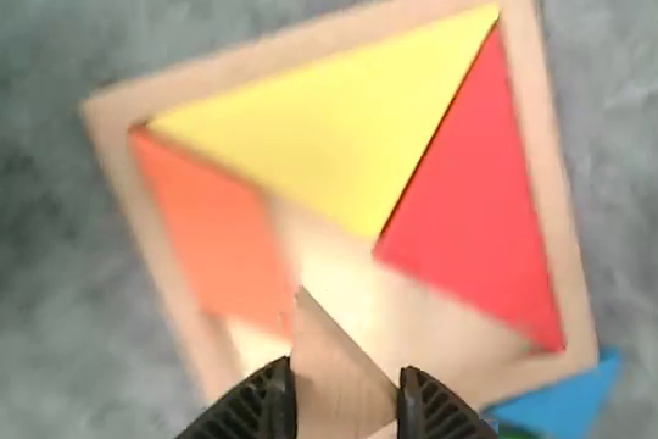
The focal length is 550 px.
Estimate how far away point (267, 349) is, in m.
0.173
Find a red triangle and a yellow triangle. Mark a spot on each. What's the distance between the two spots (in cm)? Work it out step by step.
Red triangle: at (463, 232), depth ≈ 16.2 cm
Yellow triangle: at (333, 133), depth ≈ 15.1 cm
Gap across the image ≈ 4.6 cm
Depth gap = 16.2 - 15.1 = 1.1 cm
Total distance = √(gap across the image² + depth gap²) = √(4.6² + 1.1²) = 4.7 cm
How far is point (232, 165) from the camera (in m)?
0.150
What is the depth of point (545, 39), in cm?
15.7
